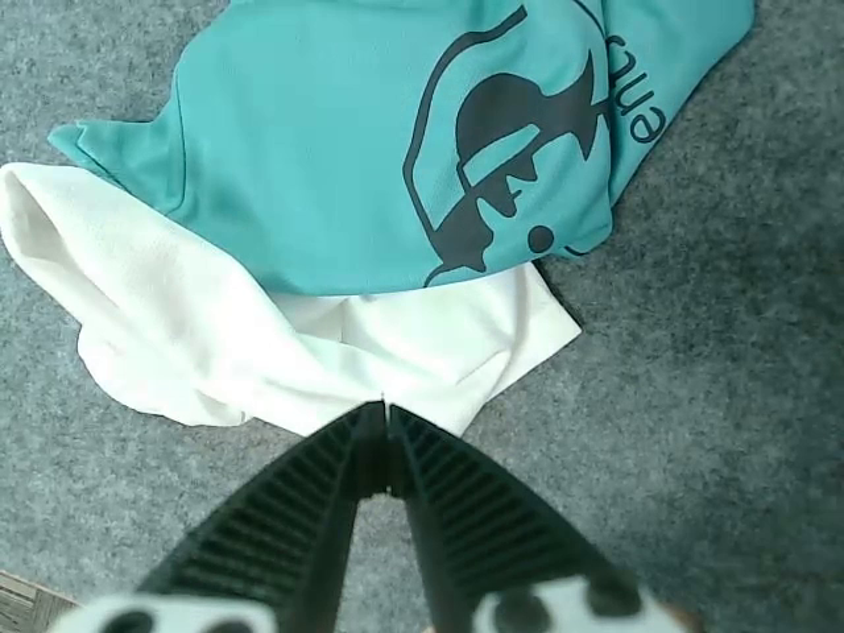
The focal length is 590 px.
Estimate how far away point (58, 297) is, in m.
0.196
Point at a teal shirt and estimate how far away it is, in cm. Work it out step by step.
Pixel: (359, 145)
Opposite edges: (58, 147), (650, 147)
Size in the image = 650 − 58 = 592 px
True size ≈ 21.7 cm
Distance = focal length × true size / size in the image = 590 × 21.7 / 592 = 21.6 cm
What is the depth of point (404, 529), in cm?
25.5
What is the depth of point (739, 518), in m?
0.235
